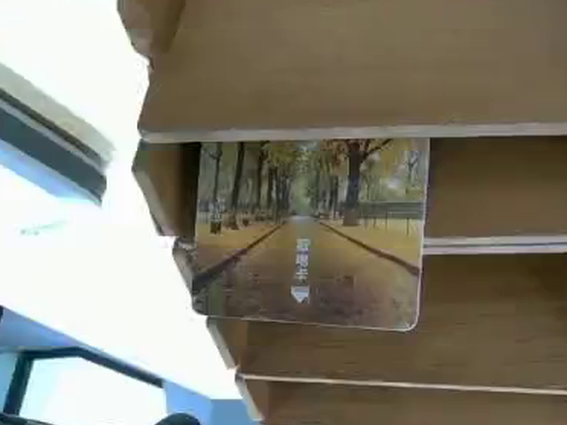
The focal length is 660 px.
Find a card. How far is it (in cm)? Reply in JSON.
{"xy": [313, 206], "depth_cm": 14.8}
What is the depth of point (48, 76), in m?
0.256
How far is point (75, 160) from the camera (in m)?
0.291
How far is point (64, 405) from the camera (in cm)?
344.7
